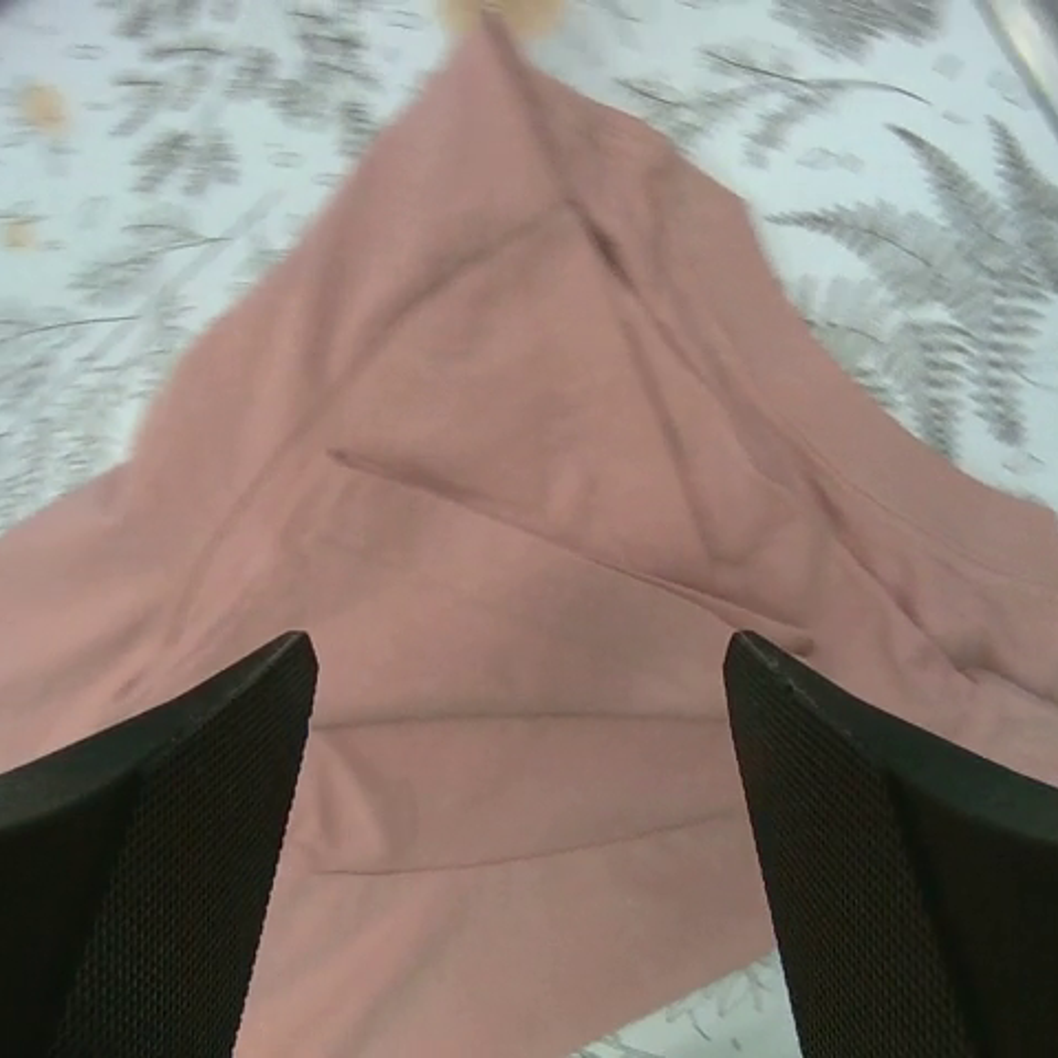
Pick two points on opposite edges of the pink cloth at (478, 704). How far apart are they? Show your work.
Physical span ≈ 26.9 cm
Opposite edges: (163, 394), (742, 965)
Span in the image = √((742 − 163)² + (965 − 394)²) = 813 px
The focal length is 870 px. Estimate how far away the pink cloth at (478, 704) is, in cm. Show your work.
Depth = focal length × physical span ÷ span in the image = 870 × 26.9 ÷ 813 = 28.8 cm
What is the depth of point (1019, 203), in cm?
25.1
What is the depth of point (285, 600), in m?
0.290
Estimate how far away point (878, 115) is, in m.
0.253
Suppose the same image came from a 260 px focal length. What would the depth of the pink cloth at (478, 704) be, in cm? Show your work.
Depth = focal length × physical span ÷ span in the image = 260 × 26.9 ÷ 813 = 8.6 cm
